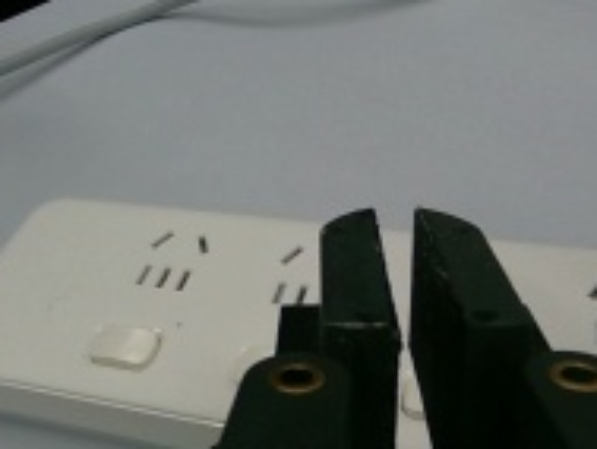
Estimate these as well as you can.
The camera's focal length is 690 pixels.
Depth to the point at [443, 143], please. [cm] The point at [443, 143] sits about 26.6 cm away.
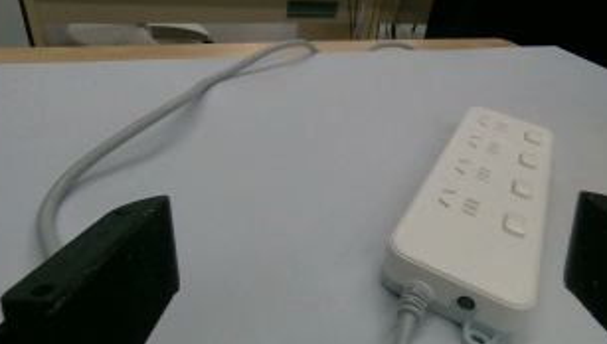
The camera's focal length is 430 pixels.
Depth to the point at [560, 76], please. [cm] The point at [560, 76] sits about 54.7 cm away.
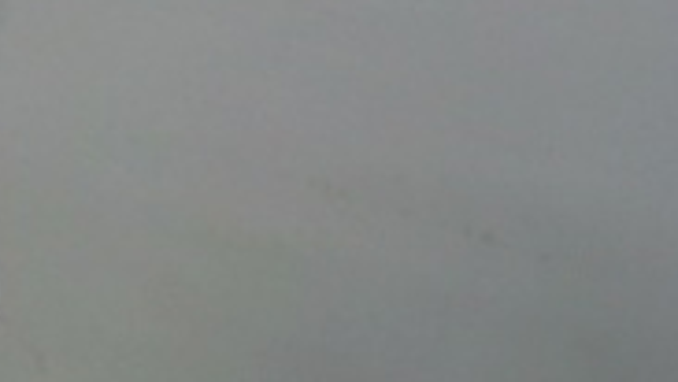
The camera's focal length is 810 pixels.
Depth to the point at [253, 61], please. [cm] The point at [253, 61] sits about 27.2 cm away.
